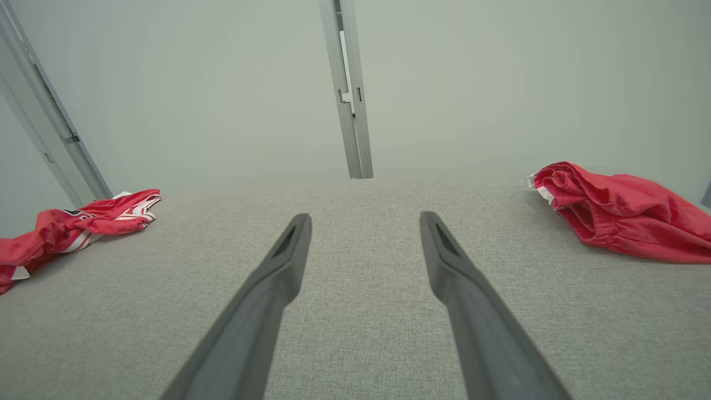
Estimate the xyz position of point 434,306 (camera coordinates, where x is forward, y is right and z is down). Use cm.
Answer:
(24.0, 6.9, 9.4)

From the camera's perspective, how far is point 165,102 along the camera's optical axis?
83.9cm

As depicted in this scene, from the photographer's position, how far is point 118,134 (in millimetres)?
928

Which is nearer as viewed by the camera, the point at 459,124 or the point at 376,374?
the point at 376,374

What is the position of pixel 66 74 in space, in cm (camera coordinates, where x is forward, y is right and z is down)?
(85.0, -94.7, -41.0)

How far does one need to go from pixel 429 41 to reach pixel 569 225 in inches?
20.84

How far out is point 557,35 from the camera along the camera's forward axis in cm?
59.1

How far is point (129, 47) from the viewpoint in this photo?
775mm

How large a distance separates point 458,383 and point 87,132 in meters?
1.330

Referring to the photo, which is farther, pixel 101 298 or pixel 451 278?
pixel 101 298

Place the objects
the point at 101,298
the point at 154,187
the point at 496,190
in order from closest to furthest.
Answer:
the point at 101,298 < the point at 496,190 < the point at 154,187

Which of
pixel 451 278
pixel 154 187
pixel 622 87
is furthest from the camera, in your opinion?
pixel 154 187

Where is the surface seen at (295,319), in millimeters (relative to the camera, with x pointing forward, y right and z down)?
(250, -54, 109)

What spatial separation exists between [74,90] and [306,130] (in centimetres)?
81.7

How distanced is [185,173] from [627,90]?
4.226ft

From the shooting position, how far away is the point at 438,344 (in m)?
0.212

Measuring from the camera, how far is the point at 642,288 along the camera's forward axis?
0.224m

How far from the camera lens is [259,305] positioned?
2.75 inches

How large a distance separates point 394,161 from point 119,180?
1038 mm

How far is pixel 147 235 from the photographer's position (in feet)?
1.403

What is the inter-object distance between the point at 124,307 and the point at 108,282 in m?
0.073

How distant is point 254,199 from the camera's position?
0.494m

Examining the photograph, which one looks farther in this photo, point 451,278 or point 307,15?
point 307,15
